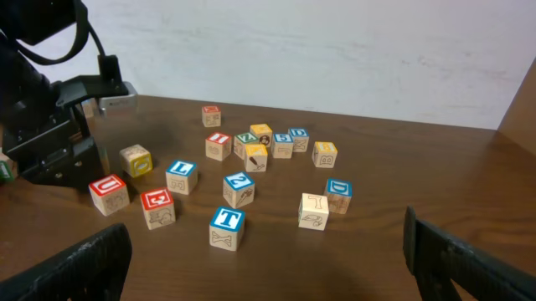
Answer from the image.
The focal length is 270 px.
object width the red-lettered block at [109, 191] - 0.037 m
